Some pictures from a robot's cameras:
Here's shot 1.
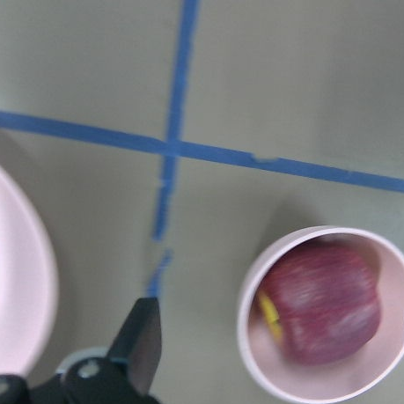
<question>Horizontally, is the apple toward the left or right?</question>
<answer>Right</answer>
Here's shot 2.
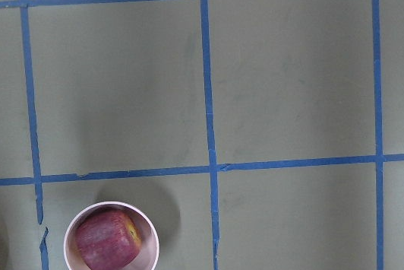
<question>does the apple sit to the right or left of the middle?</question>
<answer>Left</answer>
